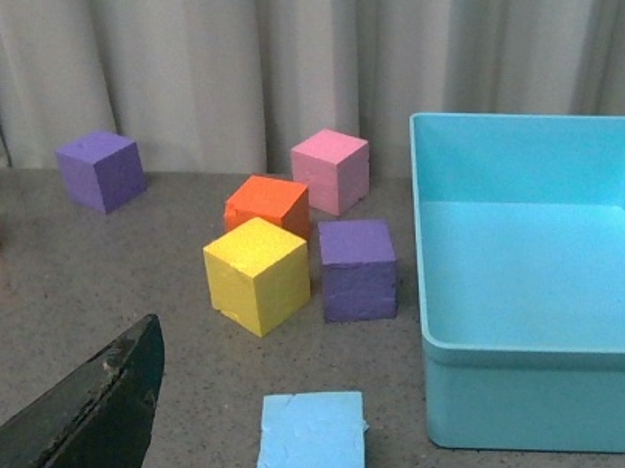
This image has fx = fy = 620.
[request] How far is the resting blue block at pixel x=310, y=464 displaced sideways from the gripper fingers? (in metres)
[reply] left: 0.031 metres
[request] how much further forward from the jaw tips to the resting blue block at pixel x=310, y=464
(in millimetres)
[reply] 134 millimetres
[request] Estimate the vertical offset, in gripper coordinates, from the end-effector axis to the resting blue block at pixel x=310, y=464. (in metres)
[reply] down: 0.218 metres
